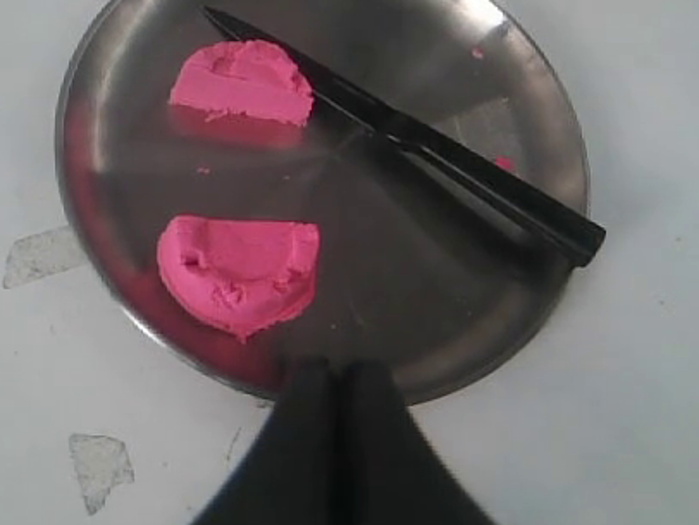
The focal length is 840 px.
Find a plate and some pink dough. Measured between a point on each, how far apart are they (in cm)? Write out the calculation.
Plate: pixel (436, 293), depth ≈ 40.1 cm
Pink dough: pixel (240, 276), depth ≈ 35.5 cm
Offset across the image ≈ 8.9 cm
Depth offset = 40.1 - 35.5 = 4.6 cm
Distance = √(offset across the image² + depth offset²) = √(8.9² + 4.6²) = 10.0 cm
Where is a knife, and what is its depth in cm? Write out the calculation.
Location: (524, 203)
Edge pixels: (229, 13), (596, 251)
Apparent size = √((596 - 229)² + (251 - 13)²) = 437 px
True size ≈ 22.1 cm
Depth = focal length × true size / apparent size = 840 × 22.1 / 437 = 42.5 cm
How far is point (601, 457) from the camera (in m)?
0.385
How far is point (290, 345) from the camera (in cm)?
37.5
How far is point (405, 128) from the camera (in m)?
0.422
